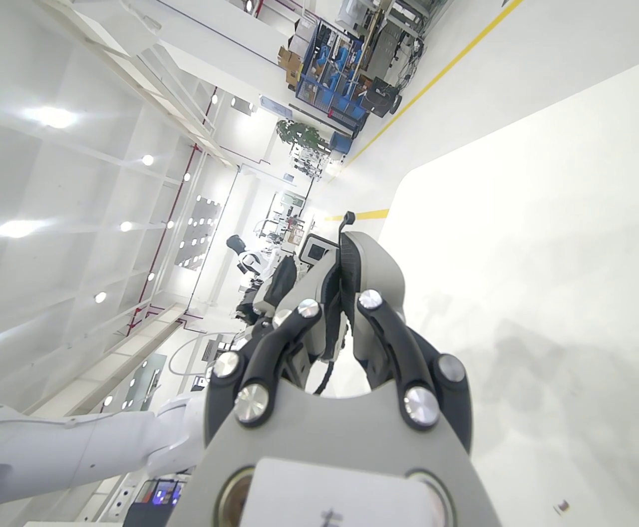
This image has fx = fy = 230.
* **distance camera to point (316,44):** 3.89m
* **distance camera to point (386,265):** 0.10m
* **distance camera to point (107,455):** 0.36m
* **distance camera to point (134,140):** 4.40m
* **distance camera to point (516,467):** 0.19m
* **distance camera to point (157,168):** 5.10m
* **measured depth of point (544,25):** 1.21m
* **3D distance between point (516,467) and point (316,44):** 5.28m
